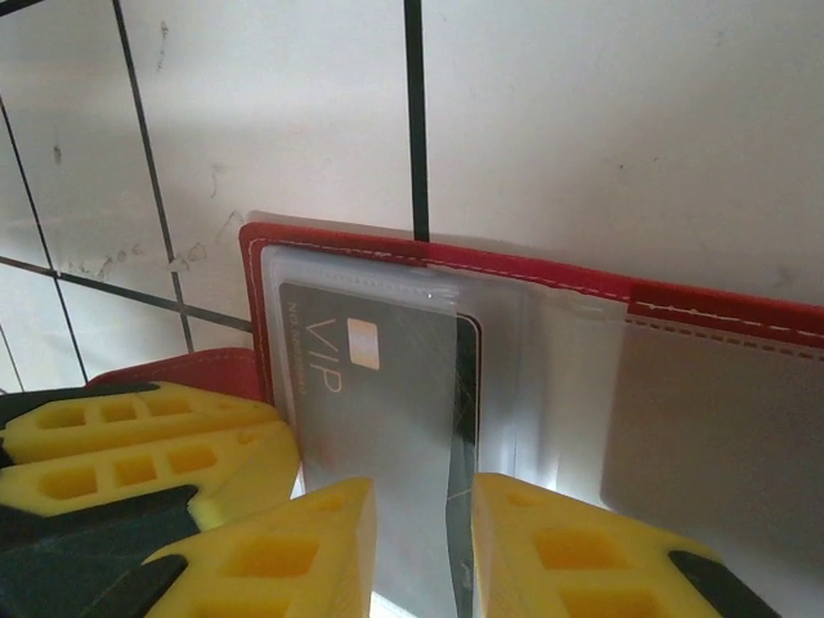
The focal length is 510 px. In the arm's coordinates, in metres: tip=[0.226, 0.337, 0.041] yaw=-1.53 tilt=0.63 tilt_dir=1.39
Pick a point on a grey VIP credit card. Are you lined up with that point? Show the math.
Grey VIP credit card: pixel (384, 374)
Going straight down, the gripper lands at: (466, 459)
Error right in the picture ≈ -0.021 m
Error up in the picture ≈ 0.015 m
Picture right, in the arm's axes = (cos(yaw), sin(yaw)) = (cos(-1.53), sin(-1.53)) = (0.041, -0.999)
Picture up, in the arm's axes = (-sin(yaw), cos(yaw)) = (0.999, 0.041)
Move = error right × picture right + error up × picture up = -0.021 × (0.041, -0.999) + 0.015 × (0.999, 0.041) = (0.014, 0.022) m
Target = tip + move = (0.226, 0.337) + (0.014, 0.022) = (0.240, 0.359) m
Distance to move = √(0.014² + 0.022²) = 0.026 m
Lined up (within 0.02 m)? 0.026 ≥ 0.02, so no
